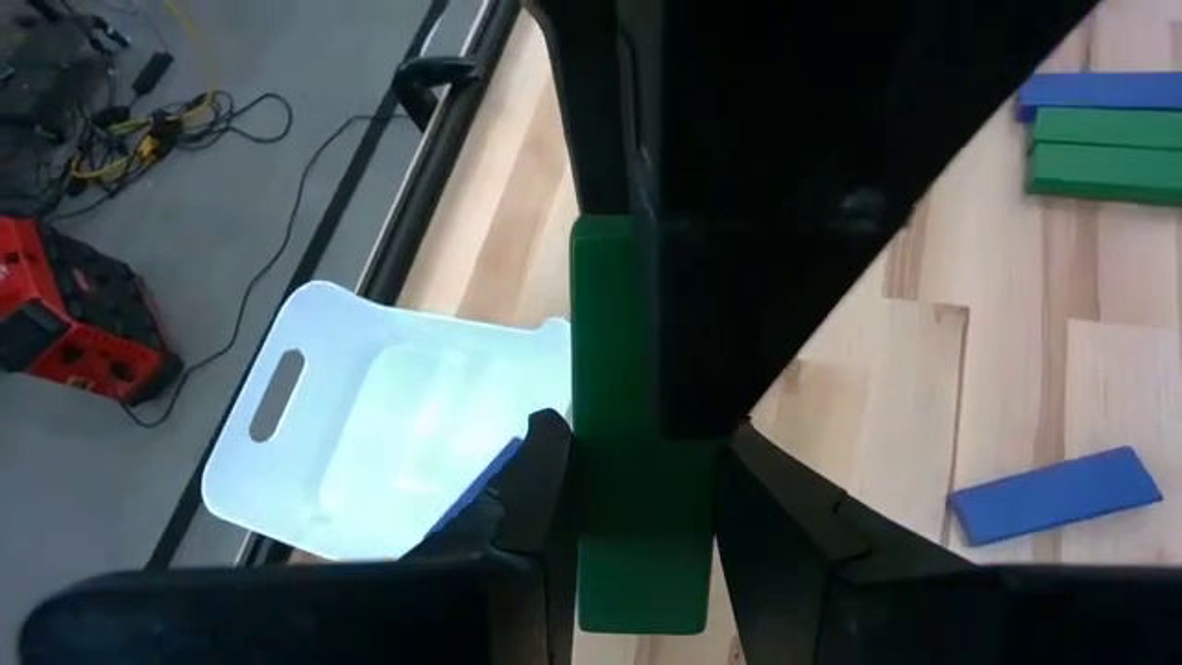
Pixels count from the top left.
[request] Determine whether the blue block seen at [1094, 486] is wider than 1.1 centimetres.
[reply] Yep
